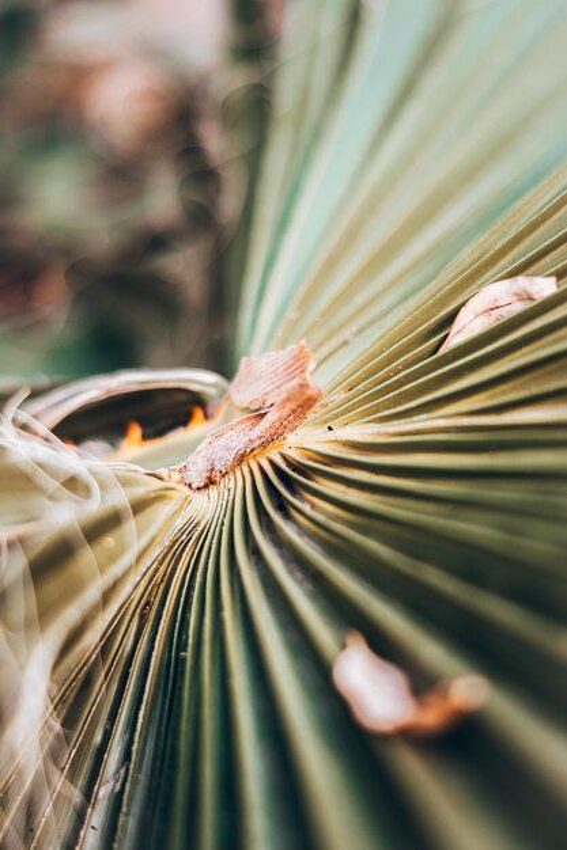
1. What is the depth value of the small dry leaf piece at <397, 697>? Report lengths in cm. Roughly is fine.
Its depth is about 26 centimeters.
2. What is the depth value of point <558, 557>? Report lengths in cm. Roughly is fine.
Its depth is about 27 centimeters.
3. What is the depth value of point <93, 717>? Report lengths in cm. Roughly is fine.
Its depth is about 33 centimeters.
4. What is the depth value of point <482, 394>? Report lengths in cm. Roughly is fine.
Its depth is about 33 centimeters.
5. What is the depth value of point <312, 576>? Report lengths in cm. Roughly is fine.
Its depth is about 31 centimeters.
